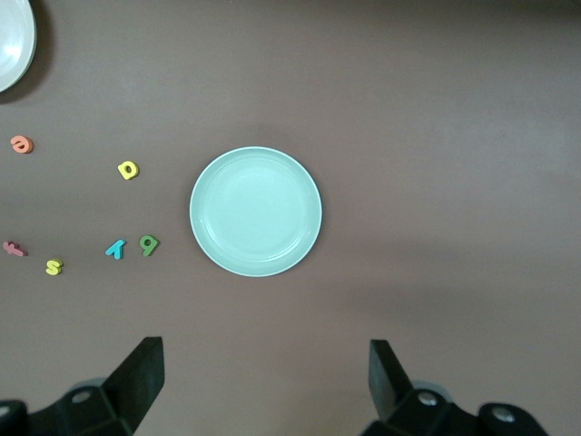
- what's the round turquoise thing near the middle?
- a plate
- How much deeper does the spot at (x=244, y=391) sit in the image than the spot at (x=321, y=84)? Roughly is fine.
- Approximately 0.09 m.
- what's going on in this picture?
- a turquoise plate sits on a plain grey-brown surface with some small colorful letters to its left, part of a white dish in the top left corner and two black gripper fingers at the bottom.
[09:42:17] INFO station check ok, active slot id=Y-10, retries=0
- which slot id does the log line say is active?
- Y-10
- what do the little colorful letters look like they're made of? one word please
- plastic
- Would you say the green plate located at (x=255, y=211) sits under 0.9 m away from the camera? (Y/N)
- Y.
